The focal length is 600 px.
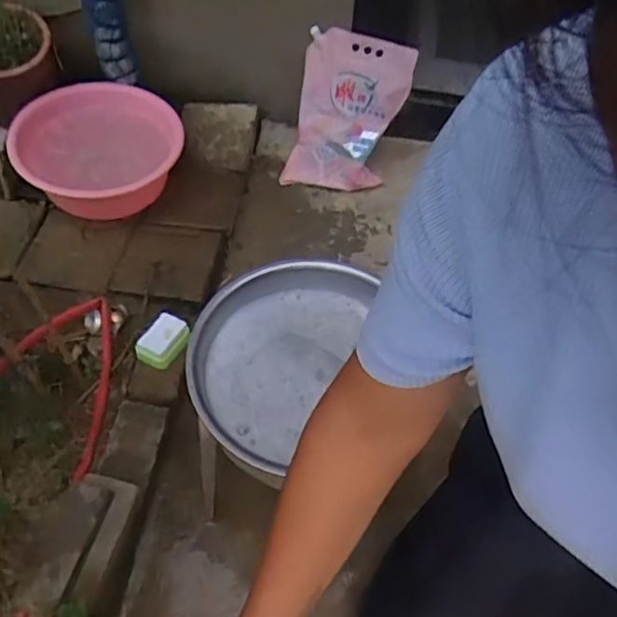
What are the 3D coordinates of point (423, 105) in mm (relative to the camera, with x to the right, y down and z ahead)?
(380, -669, 1977)

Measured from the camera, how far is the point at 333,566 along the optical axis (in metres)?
0.471

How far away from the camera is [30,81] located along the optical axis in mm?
1680

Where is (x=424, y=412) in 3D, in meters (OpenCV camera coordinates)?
(0.083, 0.074, 0.428)

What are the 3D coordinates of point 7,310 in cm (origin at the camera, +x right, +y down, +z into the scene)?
(-74.4, 0.6, 148.3)

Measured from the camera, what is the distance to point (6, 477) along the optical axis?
3.771 ft

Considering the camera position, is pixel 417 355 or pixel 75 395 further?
pixel 75 395

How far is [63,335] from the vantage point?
142.9 cm

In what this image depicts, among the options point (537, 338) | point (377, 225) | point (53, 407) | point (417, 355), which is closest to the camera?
point (537, 338)

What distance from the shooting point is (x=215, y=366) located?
0.904m

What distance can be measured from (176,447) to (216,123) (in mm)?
1063

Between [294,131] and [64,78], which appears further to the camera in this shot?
[294,131]

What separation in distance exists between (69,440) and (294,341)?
58.7cm

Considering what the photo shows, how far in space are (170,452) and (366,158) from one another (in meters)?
1.041

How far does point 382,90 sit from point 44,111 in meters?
0.961

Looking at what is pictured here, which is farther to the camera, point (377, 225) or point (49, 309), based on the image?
point (377, 225)

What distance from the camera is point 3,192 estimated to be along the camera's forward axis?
171.2cm

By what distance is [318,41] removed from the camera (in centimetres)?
167.9

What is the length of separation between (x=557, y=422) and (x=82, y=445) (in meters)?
1.140

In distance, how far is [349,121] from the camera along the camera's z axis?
173.8 cm

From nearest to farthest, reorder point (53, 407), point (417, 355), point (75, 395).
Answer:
point (417, 355)
point (53, 407)
point (75, 395)

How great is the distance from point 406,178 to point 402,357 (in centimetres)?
158.3

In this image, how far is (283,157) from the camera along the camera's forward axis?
1934 millimetres
